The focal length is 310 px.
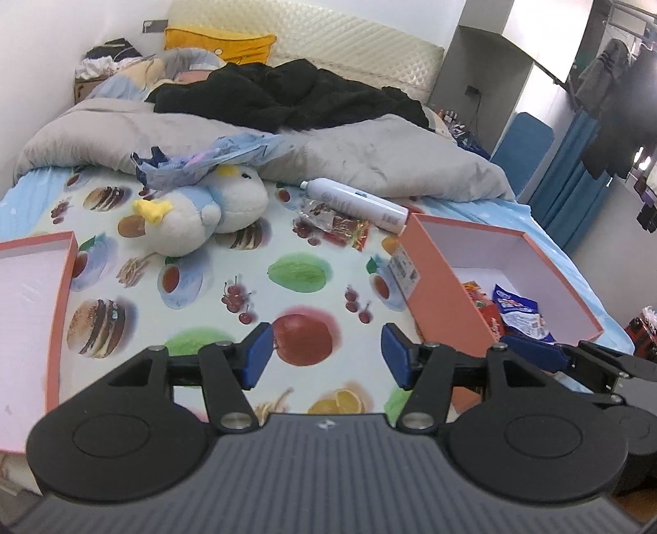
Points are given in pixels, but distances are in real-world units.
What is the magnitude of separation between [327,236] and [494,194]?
0.715 metres

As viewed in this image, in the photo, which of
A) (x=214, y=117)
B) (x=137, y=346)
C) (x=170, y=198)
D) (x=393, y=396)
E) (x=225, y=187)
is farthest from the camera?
(x=214, y=117)

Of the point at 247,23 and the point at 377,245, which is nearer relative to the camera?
the point at 377,245

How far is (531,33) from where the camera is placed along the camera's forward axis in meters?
1.229

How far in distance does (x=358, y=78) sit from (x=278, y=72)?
3.901ft

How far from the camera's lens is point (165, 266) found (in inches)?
16.86

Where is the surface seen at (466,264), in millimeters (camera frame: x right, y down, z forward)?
(303, 14, 631)

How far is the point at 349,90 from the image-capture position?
0.940m

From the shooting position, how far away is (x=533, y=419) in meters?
0.051

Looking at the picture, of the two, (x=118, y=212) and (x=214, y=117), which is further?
(x=214, y=117)

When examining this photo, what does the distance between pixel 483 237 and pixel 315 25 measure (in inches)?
67.61

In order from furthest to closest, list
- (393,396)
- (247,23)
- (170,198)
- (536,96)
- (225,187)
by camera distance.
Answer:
(536,96) > (247,23) > (225,187) > (170,198) > (393,396)

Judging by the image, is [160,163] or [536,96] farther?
[536,96]

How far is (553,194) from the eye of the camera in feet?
6.864

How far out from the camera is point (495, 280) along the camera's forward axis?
0.634m

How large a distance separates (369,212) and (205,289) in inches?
14.34

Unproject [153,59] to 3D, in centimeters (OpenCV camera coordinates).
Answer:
(-80.7, -91.5, 102.7)

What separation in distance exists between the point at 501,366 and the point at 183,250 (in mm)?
430

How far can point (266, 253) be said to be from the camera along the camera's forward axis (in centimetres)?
51.3

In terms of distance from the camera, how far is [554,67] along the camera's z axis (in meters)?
1.399

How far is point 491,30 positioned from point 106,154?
208.3cm

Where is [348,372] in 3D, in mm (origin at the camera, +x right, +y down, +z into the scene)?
(25, 149, 380)

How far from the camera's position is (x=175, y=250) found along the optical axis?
411 millimetres
